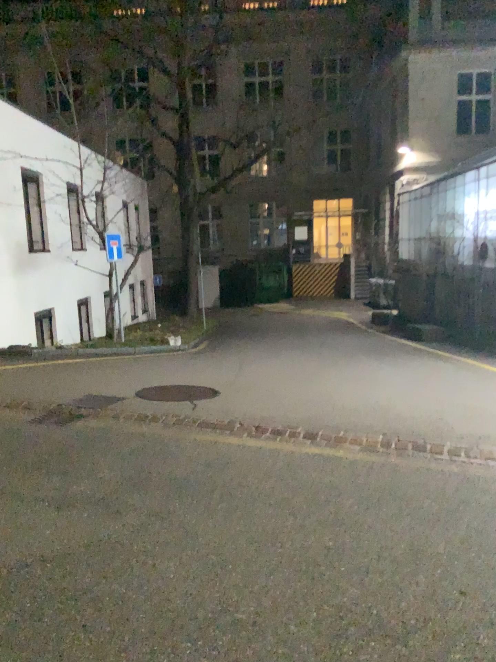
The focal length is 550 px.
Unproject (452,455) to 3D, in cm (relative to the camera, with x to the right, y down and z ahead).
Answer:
(161, 103, 429)

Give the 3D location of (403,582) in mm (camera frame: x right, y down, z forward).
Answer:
(771, 1273, 2697)

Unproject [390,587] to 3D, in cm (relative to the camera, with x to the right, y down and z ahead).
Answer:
(70, 128, 266)

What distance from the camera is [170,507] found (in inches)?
137

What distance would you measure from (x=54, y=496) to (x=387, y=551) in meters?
2.14

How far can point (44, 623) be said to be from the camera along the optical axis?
7.84 feet

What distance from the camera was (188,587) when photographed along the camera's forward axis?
104 inches

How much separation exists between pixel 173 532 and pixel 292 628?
1.00 metres

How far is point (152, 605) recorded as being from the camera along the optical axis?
2520mm

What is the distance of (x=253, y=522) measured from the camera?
328 cm

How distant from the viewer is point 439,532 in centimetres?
317

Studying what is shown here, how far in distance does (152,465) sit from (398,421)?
2.26m

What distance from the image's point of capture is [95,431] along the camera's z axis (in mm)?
4859

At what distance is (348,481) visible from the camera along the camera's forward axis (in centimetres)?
389

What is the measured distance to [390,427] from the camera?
4883mm

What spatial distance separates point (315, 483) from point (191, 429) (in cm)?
150
